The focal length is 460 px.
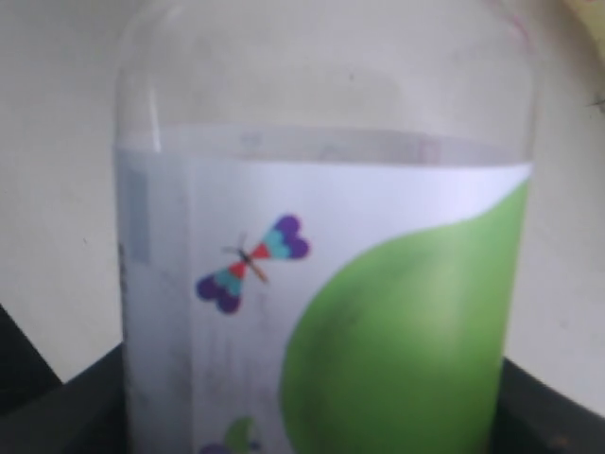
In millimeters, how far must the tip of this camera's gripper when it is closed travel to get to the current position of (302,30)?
161

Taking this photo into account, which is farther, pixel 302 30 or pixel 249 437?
pixel 302 30

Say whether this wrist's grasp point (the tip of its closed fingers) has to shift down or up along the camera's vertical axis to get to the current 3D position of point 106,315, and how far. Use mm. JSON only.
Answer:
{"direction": "down", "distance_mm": 27}

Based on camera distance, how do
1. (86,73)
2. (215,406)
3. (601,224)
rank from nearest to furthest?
1. (215,406)
2. (601,224)
3. (86,73)

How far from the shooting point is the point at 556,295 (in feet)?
0.750

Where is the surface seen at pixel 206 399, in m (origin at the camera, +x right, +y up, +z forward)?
(-0.012, -0.025, 0.061)

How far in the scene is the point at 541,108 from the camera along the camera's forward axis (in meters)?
0.219

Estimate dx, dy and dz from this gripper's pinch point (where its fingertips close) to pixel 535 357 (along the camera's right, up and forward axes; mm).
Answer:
(115, -40, 114)

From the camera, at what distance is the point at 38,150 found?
0.262m

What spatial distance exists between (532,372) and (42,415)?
0.234 m

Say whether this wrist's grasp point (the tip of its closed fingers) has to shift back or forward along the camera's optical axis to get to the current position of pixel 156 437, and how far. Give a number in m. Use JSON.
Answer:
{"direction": "back", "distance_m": 0.054}

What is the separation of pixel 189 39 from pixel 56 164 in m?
0.105

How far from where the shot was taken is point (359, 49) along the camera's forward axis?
0.743 feet

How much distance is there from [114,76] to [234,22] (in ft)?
0.239

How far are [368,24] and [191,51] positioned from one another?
3.42 inches

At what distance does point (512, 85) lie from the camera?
0.220m

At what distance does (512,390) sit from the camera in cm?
7.2

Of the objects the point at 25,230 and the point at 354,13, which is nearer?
the point at 354,13

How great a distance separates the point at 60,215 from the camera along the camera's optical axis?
266mm

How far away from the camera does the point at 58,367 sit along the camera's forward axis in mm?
273

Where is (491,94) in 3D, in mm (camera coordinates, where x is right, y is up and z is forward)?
(90, 54, 222)

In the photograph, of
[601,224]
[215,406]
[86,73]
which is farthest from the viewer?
[86,73]

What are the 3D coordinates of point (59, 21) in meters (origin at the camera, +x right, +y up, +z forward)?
(-0.129, 0.099, 0.250)

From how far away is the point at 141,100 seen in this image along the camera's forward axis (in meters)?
0.239

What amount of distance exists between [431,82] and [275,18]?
0.267ft

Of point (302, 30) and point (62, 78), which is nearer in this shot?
point (302, 30)

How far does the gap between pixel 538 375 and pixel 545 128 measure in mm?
122
